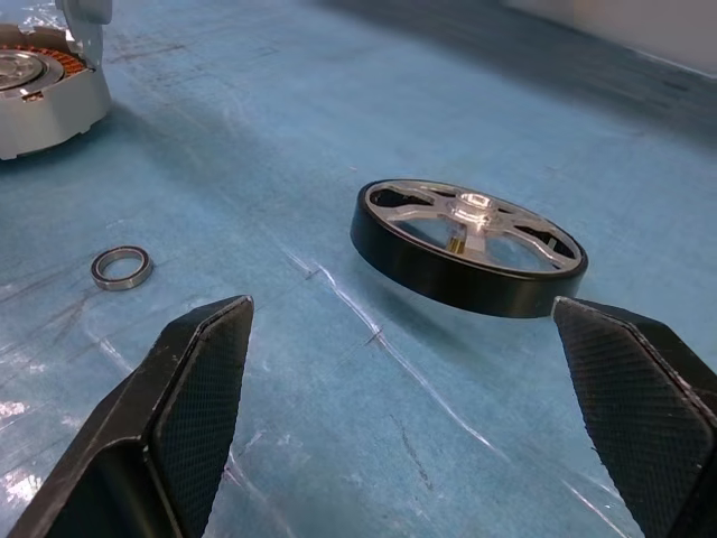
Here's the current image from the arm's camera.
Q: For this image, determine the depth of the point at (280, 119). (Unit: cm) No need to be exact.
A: 26 cm
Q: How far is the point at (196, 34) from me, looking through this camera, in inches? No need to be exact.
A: 14 in
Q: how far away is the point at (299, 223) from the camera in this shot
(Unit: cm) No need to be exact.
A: 20 cm
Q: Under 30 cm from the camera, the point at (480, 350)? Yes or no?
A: yes
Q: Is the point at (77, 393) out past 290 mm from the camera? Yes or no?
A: no
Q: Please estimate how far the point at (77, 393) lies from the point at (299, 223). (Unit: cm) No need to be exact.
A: 11 cm
